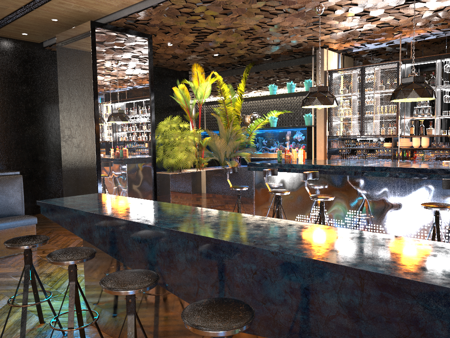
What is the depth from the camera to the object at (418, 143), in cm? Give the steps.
Edges: (412, 142), (429, 142)
Real size across the line of sight ≈ 34.2 cm
Size in the image = 429 - 412 = 17 px
Focal length ≈ 390 px
Depth = focal length × real size / size in the image = 390 × 34.2 / 17 = 784.6 cm
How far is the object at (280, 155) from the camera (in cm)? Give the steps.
Edges: (279, 149), (279, 163)
Real size across the line of sight ≈ 23.6 cm
Size in the image = 163 - 149 = 14 px
Depth = focal length × real size / size in the image = 390 × 23.6 / 14 = 657.4 cm
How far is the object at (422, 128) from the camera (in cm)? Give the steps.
Edges: (422, 120), (422, 135)
Real size across the line of sight ≈ 30.2 cm
Size in the image = 135 - 120 = 15 px
Depth = focal length × real size / size in the image = 390 × 30.2 / 15 = 785.2 cm
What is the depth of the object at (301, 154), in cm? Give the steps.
Edges: (303, 145), (302, 163)
Real size across the line of sight ≈ 29.3 cm
Size in the image = √((303 - 302)² + (163 - 145)²) = 18 px
Depth = focal length × real size / size in the image = 390 × 29.3 / 18 = 634.8 cm
